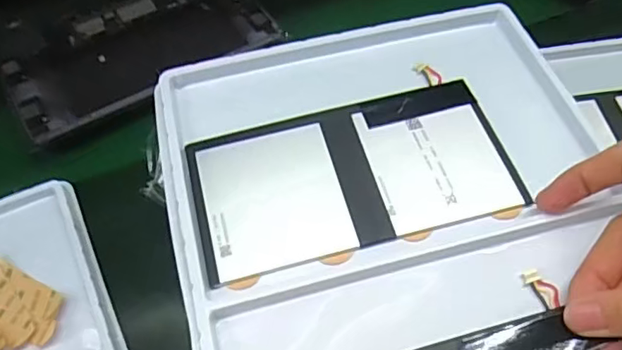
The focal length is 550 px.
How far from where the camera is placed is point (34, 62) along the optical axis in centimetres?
52.9

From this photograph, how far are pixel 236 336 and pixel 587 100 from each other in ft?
1.362

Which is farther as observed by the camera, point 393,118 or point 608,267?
point 393,118

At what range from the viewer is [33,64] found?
0.527 m

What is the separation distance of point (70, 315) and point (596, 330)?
339 millimetres

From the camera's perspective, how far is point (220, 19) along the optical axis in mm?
572

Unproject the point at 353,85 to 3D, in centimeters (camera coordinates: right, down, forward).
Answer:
(2.9, -6.1, 37.4)

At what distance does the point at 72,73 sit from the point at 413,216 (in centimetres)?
39.4

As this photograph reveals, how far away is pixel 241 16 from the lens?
56.8cm

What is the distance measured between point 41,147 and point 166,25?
0.608 feet

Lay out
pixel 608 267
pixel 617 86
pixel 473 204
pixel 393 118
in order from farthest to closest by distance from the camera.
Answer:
1. pixel 617 86
2. pixel 393 118
3. pixel 473 204
4. pixel 608 267

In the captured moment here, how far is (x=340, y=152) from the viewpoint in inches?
12.28

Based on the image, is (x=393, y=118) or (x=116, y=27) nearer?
(x=393, y=118)

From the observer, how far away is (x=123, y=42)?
1.828ft

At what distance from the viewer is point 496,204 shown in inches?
11.57

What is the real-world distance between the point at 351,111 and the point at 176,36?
30.3 cm

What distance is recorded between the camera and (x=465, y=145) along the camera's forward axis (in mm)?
314

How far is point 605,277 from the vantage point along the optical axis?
25.5cm

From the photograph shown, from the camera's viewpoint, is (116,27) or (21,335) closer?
(21,335)

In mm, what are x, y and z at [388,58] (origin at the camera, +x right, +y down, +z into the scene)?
(52, -78, 367)

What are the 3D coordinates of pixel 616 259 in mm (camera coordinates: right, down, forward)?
(143, 40, 257)

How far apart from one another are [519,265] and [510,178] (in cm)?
5.2

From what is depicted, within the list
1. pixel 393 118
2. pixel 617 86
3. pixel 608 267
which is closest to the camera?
pixel 608 267
